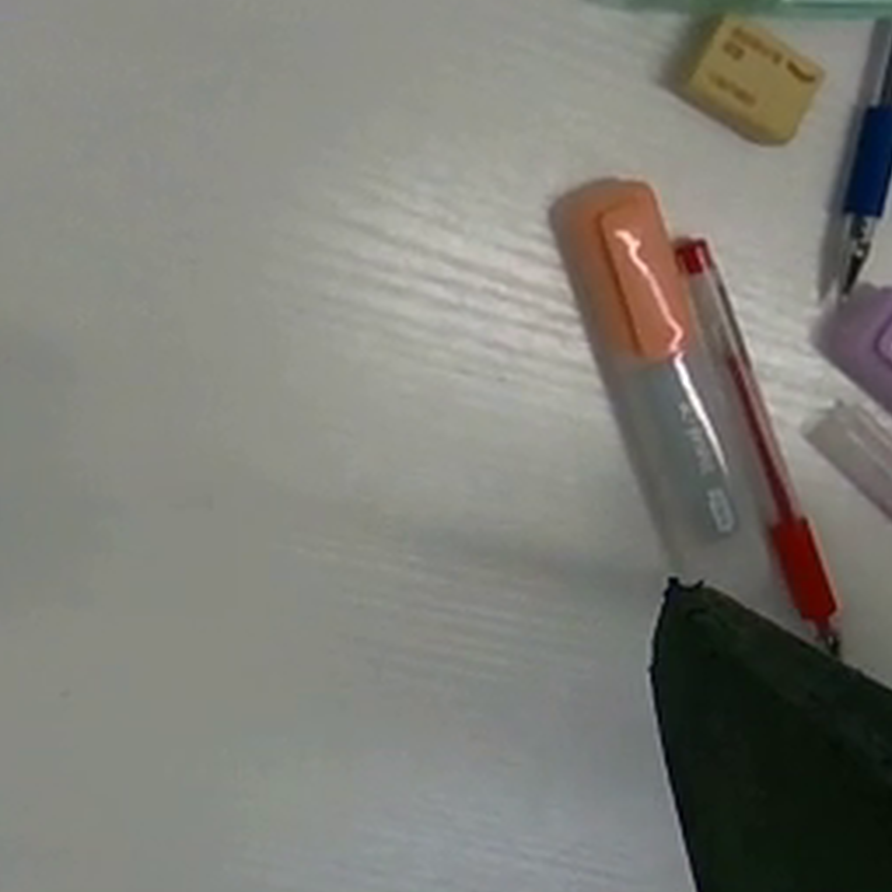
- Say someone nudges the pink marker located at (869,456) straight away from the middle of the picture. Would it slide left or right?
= right
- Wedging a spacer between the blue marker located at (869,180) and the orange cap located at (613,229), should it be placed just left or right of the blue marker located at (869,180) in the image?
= left
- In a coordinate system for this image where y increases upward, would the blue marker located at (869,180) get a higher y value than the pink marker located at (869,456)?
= yes
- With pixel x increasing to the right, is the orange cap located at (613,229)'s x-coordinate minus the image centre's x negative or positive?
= positive
